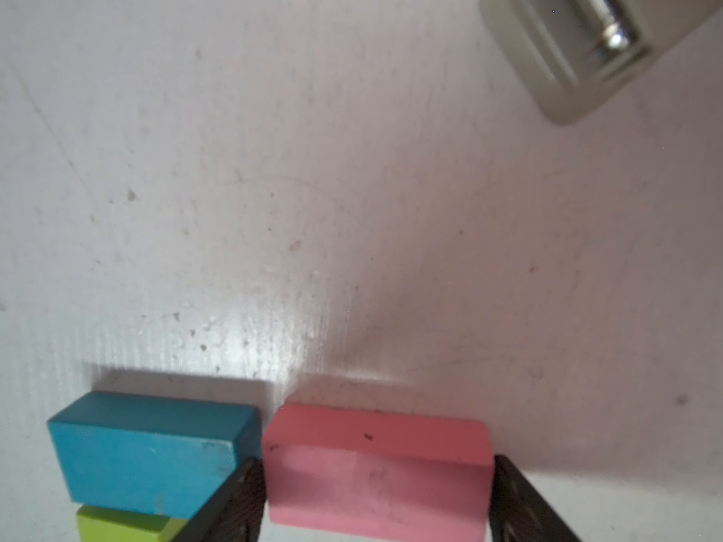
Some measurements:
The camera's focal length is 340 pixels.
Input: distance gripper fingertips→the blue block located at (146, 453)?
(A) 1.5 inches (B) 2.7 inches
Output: B
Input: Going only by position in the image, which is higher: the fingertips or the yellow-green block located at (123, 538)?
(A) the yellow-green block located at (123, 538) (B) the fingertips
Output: B
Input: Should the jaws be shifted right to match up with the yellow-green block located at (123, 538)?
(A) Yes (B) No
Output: B
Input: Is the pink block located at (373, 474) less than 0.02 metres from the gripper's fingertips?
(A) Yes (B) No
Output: A
